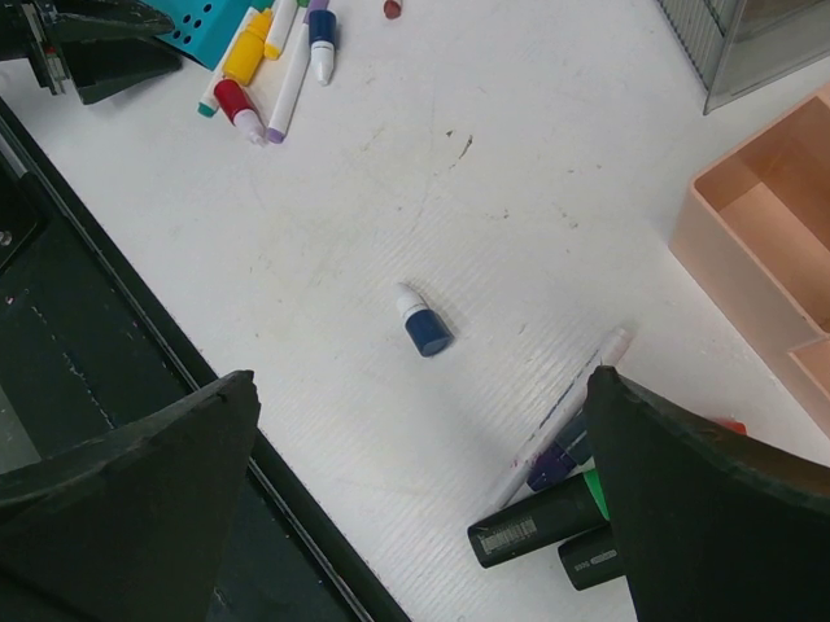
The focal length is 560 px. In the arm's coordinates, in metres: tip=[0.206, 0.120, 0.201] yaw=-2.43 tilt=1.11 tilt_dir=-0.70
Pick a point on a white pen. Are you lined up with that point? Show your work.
White pen: pixel (518, 463)
Spot straight below the gripper: (523, 410)
Error right in the image ~ -0.003 m
Error up in the image ~ -0.030 m
Image right, in the arm's axes = (cos(yaw), sin(yaw)) = (cos(-2.43), sin(-2.43)) = (-0.757, -0.653)
Image up, in the arm's axes = (-sin(yaw), cos(yaw)) = (0.653, -0.757)
Move = error right * image right + error up * image up = -0.003 * (-0.757, -0.653) + (-0.030) * (0.653, -0.757) = (-0.017, 0.025) m
Target = tip + move = (0.206, 0.120) + (-0.017, 0.025) = (0.189, 0.145) m
Distance to move = sqrt((-0.017)**2 + 0.025**2) = 0.030 m
Lined up (within 0.02 m)? 0.030 >= 0.02, so no
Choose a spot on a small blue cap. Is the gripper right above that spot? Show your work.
Small blue cap: pixel (429, 333)
Spot straight below the gripper: (523, 410)
Error right in the image ~ -0.051 m
Error up in the image ~ 0.045 m
Image right, in the arm's axes = (cos(yaw), sin(yaw)) = (cos(-2.43), sin(-2.43)) = (-0.757, -0.653)
Image up, in the arm's axes = (-sin(yaw), cos(yaw)) = (0.653, -0.757)
Move = error right * image right + error up * image up = -0.051 * (-0.757, -0.653) + 0.045 * (0.653, -0.757) = (0.068, -0.001) m
Target = tip + move = (0.206, 0.120) + (0.068, -0.001) = (0.274, 0.119) m
Distance to move = sqrt(0.068**2 + (-0.001)**2) = 0.068 m
Lined up (within 0.02 m)? 0.068 >= 0.02, so no
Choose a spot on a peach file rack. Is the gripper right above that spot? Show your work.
Peach file rack: pixel (822, 239)
Spot straight below the gripper: (523, 410)
Error right in the image ~ 0.161 m
Error up in the image ~ 0.086 m
Image right, in the arm's axes = (cos(yaw), sin(yaw)) = (cos(-2.43), sin(-2.43)) = (-0.757, -0.653)
Image up, in the arm's axes = (-sin(yaw), cos(yaw)) = (0.653, -0.757)
Move = error right * image right + error up * image up = 0.161 * (-0.757, -0.653) + 0.086 * (0.653, -0.757) = (-0.066, -0.170) m
Target = tip + move = (0.206, 0.120) + (-0.066, -0.170) = (0.140, -0.050) m
Distance to move = sqrt((-0.066)**2 + (-0.170)**2) = 0.182 m
Lined up (within 0.02 m)? 0.182 >= 0.02, so no
